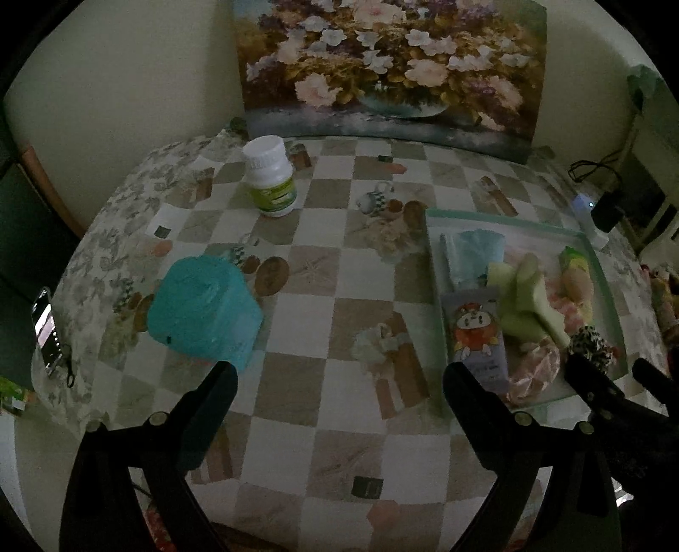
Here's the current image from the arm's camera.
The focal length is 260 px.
Checking: how far is the point at column 288, row 223 from the point at column 227, row 162 in centimeters?
=> Around 23.2 cm, point to point.
Checking: how far is the point at column 444, row 278 from the point at column 119, row 342 in centimeters?
=> Around 40.3 cm, point to point.
Checking: how far is the point at column 244, row 201 from the point at column 410, row 486 in centimeters?
=> Around 40.7 cm, point to point.
closer to camera: the point at column 227, row 162 or the point at column 410, row 486?
=> Should be the point at column 410, row 486.
quick check: the point at column 119, row 342 or the point at column 244, row 201 closer to cam?
=> The point at column 119, row 342 is closer to the camera.
In this picture, how far from the camera is the point at column 476, row 210 in centimeters?
=> Approximately 32.0 cm.
is the point at column 444, row 278 further away than 70 cm from cam
=> no
Estimate depth: the point at column 288, row 223. Use centimeters.
=> That's 32.6 cm.
